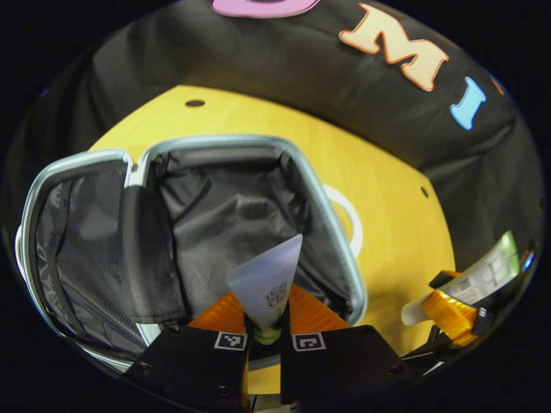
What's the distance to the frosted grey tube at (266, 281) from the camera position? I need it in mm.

74 mm

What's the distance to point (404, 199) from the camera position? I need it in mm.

447 mm

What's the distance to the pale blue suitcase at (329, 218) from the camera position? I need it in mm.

226 mm

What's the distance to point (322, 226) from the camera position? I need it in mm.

230 mm

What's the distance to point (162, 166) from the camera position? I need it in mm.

206 mm

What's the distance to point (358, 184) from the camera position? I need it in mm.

389 mm

